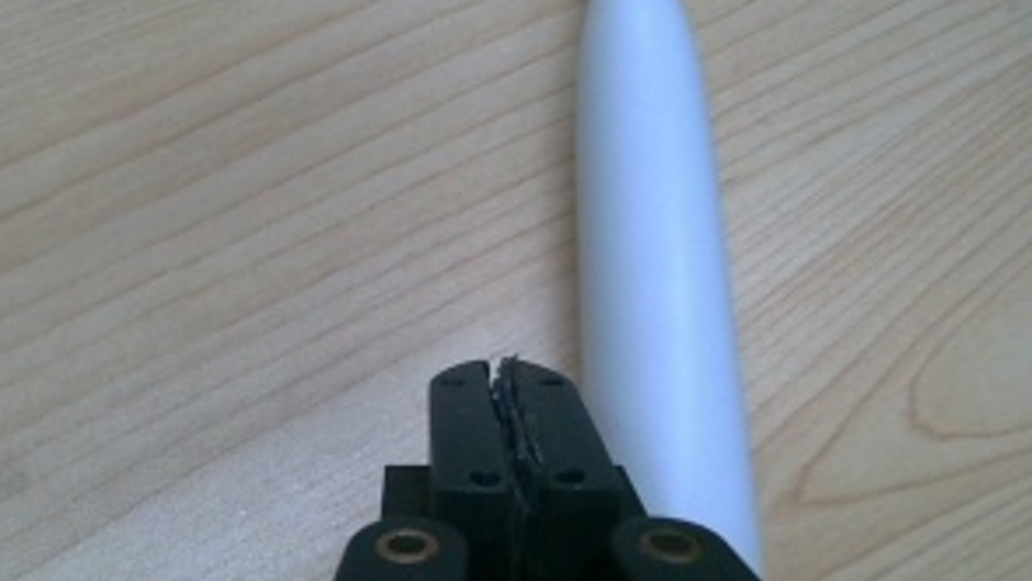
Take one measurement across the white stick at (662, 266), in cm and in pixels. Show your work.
Real size ≈ 2.4 cm
Endpoints: (583, 276), (725, 260)
Size in the image = √((725 − 583)² + (276 − 260)²) = 143 px
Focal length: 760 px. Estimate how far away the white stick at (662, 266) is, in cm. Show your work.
Distance = focal length × real size ÷ size in the image = 760 × 2.4 ÷ 143 = 12.8 cm
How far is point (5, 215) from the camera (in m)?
0.14
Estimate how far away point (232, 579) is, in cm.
12.4
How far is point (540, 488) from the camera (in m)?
0.08
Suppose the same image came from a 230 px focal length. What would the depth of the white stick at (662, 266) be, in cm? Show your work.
Distance = focal length × real size ÷ size in the image = 230 × 2.4 ÷ 143 = 3.9 cm
